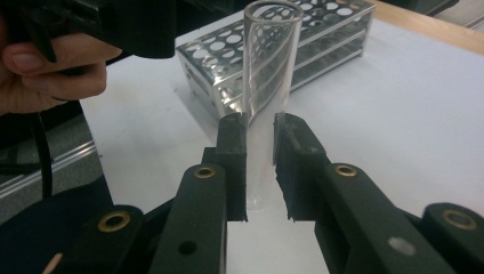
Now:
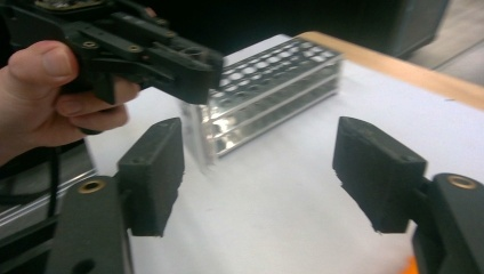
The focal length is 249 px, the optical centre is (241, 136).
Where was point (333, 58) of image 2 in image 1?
[361, 11]
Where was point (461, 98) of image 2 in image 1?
out of view
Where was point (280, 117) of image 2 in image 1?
[297, 81]
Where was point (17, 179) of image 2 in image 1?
[20, 149]
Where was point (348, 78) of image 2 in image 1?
[374, 37]
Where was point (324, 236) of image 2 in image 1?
hidden
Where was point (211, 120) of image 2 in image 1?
[220, 83]
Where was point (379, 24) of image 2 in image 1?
out of view
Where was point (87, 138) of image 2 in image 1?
[81, 105]
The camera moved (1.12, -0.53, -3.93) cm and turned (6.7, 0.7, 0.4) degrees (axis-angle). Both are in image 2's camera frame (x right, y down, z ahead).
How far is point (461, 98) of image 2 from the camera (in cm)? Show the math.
In image 1: out of view, so can't triangulate
Depth ≈ 40.8 cm
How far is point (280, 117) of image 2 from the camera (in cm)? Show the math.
In image 1: (297, 81)
Lens distortion: small
With the camera's turn undone = (297, 81) rotated by (-6.7, -0.7, -0.4) degrees = (293, 111)
Shift in x = 293 − 280 = 13 px
Pixels from centre = 293 − 241 = 52 px
Depth = (focal length × move right − pixels from centre × move ahead) / shift = (249 × 1.12 − 52 × (-3.93)) / 13 = (278.88 − (-204.36)) / 13 = 483.24 / 13 = 37.2 cm
